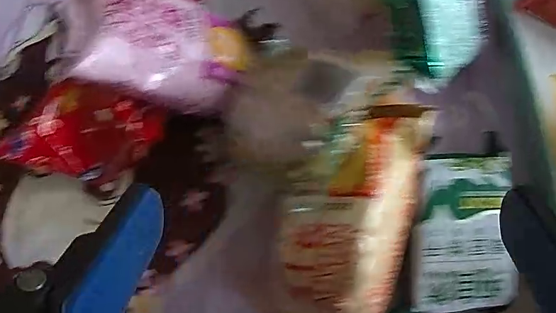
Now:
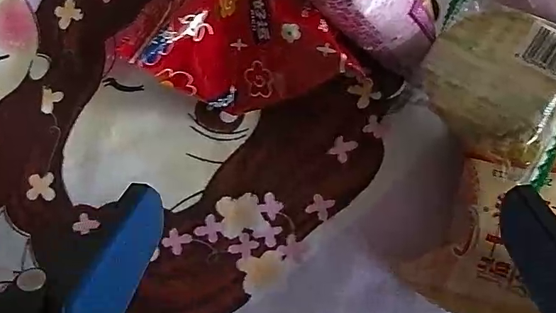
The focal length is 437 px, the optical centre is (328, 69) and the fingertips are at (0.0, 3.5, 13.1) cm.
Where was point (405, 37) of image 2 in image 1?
[214, 96]
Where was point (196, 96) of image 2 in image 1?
[68, 175]
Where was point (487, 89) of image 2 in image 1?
[265, 130]
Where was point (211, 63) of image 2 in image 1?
[69, 148]
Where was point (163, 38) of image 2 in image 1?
[23, 136]
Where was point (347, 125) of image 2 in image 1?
[199, 178]
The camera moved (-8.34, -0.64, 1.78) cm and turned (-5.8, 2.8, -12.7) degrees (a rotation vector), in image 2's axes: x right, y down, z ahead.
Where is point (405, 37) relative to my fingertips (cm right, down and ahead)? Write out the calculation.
Same point in image 1: (214, 96)
Lens distortion: small
Corrected for the turn = (214, 96) rotated by (5.8, -2.8, 12.7) degrees = (193, 24)
Parallax in x = 193 − 405 = -212 px
Pixels from centre = 193 − 328 = -135 px
Depth = (focal length × move right − pixels from centre × move ahead) ÷ parallax = (437 × (-8.34) − (-135) × 1.78) ÷ (-212) = (-3644.58 − (-240.3)) ÷ (-212) = -3404.28 ÷ (-212) = 16.1 cm
Right of the camera = (x − centre x) × depth ÷ focal length = (405 − 328) × 16.1 ÷ 437 = 2.8 cm
Down from the camera = (y − centre y) × depth ÷ focal length = (37 − 69) × 16.1 ÷ 437 = -1.2 cm
From the fingertips = (right, down, depth) − fingertips = (2.8, -1.2, 16.1) − (0.0, 3.5, 13.1) = (2.8, -4.7, 3.0) cm
Would closing now pinch that exact spot? no
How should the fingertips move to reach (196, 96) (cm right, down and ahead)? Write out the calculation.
Same point in image 1: (68, 175)
Lens distortion: too large to triangulate
Estimated depth ≈ 14.1 cm
Right of the camera = (x − centre x) × depth ÷ focal length = (196 − 328) × 14.1 ÷ 437 = -4.3 cm
Down from the camera = (y − centre y) × depth ÷ focal length = (96 − 69) × 14.1 ÷ 437 = 0.9 cm
From the fingertips = (right, down, depth) − fingertips = (-4.3, 0.9, 14.1) − (0.0, 3.5, 13.1) = (-4.3, -2.6, 1.0) cm
Would closing now pinch that exact spot? no
